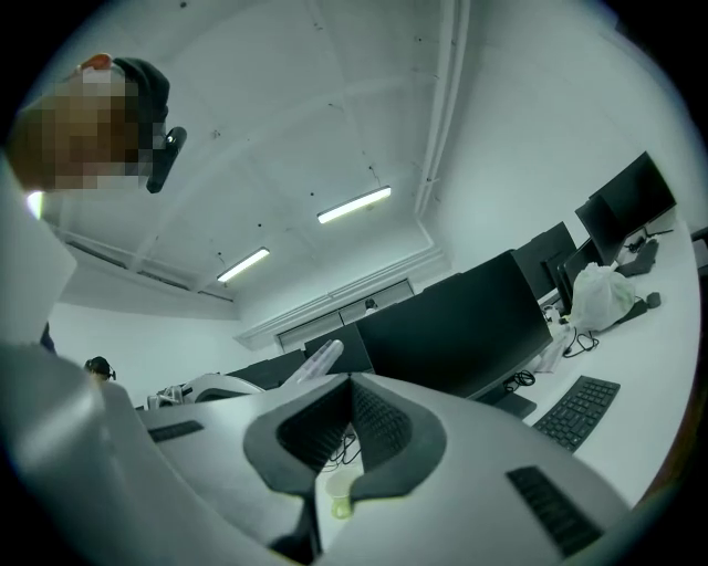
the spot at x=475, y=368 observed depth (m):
0.35
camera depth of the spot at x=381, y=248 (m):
3.41
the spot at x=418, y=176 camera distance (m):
2.79
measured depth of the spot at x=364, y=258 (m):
3.45
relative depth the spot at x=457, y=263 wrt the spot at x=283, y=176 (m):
1.10
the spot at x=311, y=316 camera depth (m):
3.60
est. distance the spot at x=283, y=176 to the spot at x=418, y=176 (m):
2.47
